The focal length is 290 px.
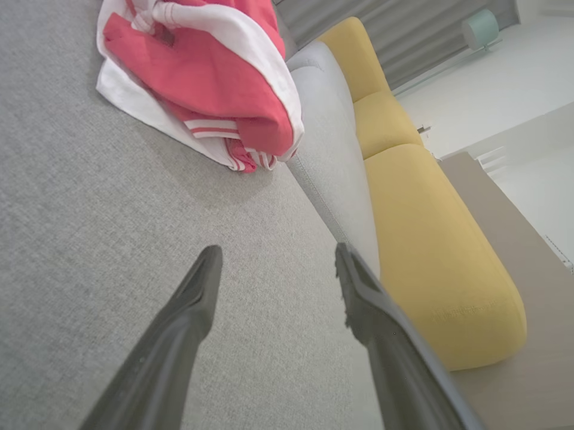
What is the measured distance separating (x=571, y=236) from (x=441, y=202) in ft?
2.62

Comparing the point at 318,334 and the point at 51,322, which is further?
the point at 318,334

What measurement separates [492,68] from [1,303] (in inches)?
134.20

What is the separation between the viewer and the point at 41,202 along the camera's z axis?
0.427ft

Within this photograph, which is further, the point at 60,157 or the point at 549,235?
the point at 549,235

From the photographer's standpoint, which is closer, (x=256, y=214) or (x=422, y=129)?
(x=256, y=214)

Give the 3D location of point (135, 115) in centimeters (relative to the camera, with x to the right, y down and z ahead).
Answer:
(-10.3, -6.8, 19.7)

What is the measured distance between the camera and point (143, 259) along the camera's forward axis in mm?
163

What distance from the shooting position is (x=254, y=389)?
0.20 meters

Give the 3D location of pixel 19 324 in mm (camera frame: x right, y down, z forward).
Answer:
(-108, 44, 108)

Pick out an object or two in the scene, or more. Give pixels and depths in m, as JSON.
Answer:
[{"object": "garment", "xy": [211, 78], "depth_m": 0.210}]

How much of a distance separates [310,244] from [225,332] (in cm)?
19.6

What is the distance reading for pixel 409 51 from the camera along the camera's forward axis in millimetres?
3430

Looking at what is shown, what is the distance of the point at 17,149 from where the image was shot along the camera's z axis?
0.13m

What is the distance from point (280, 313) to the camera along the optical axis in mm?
254

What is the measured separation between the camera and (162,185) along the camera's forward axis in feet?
0.64

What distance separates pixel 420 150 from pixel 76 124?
1.67 m

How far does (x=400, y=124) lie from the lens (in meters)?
1.88
